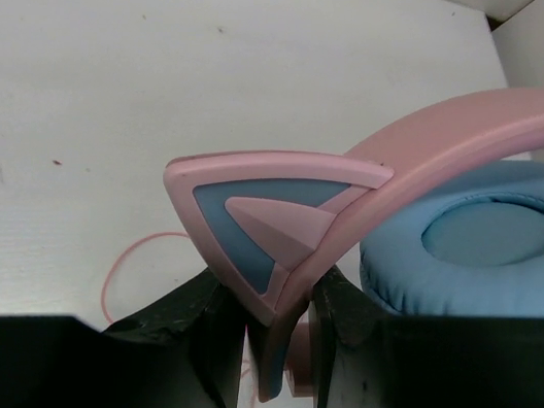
From where this photo was taken, how far away is the earcup located at [501, 257]? 11.5 cm
Does pixel [133, 236] or pixel [339, 299] sit farther from the camera? Pixel [133, 236]
What is the true 3D distance from the headband located at [460, 138] to pixel [218, 25]? 42.0 cm
